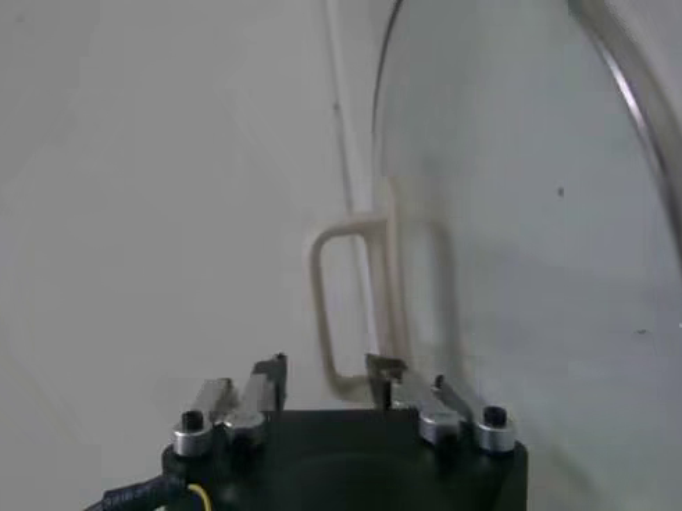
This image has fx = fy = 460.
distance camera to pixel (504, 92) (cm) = 15.6
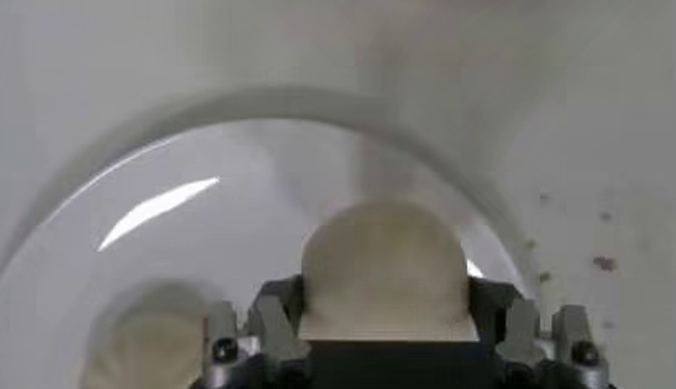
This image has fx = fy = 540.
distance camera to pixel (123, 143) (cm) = 32.8
